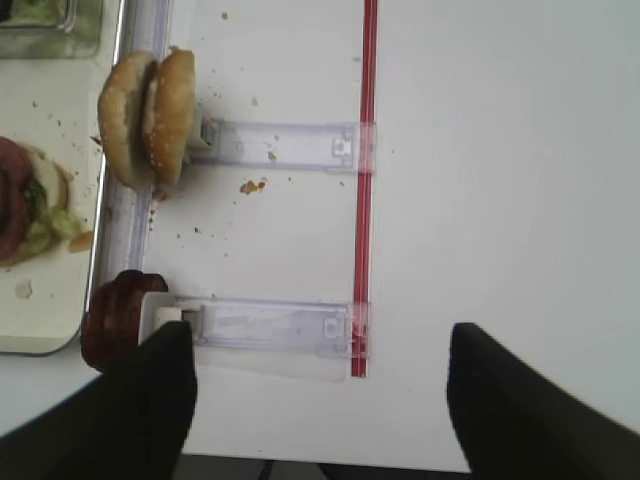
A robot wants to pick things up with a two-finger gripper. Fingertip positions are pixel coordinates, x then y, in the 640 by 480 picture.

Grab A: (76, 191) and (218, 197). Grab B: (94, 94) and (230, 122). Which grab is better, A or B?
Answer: B

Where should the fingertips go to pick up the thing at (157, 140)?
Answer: [[93, 103], [230, 119]]

